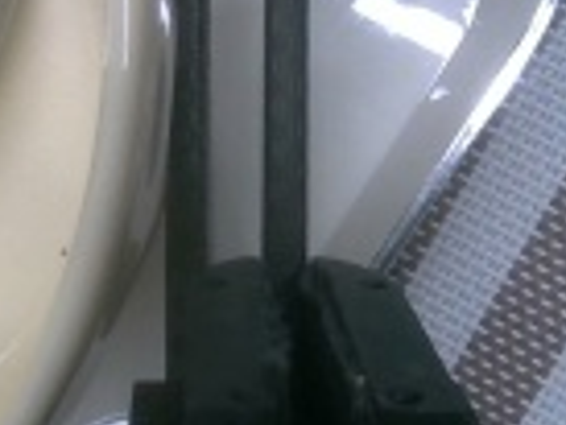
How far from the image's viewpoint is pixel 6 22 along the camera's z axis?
12.0 cm

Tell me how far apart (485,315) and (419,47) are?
0.126 feet

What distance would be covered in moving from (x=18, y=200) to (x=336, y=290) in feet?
0.172

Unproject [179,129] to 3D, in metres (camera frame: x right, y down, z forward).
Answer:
(-0.013, -0.010, 0.109)

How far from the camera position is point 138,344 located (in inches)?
5.07

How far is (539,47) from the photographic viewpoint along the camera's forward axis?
12.8cm

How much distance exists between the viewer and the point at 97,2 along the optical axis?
119 mm

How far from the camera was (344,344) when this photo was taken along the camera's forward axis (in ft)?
0.280

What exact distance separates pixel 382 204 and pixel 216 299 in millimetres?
40

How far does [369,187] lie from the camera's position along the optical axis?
128 mm

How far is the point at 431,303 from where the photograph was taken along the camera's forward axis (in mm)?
129

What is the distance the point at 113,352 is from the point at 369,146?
0.048 m

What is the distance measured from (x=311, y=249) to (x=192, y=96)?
0.025 m

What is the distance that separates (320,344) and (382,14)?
0.057 m

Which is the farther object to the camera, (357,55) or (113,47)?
(357,55)

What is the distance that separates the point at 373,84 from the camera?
128mm

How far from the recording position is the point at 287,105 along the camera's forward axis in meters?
0.112

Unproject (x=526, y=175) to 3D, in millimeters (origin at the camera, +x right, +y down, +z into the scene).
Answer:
(33, -5, 128)

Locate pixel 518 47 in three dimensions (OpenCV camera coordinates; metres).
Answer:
(0.031, -0.022, 0.126)

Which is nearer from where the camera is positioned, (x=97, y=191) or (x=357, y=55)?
(x=97, y=191)
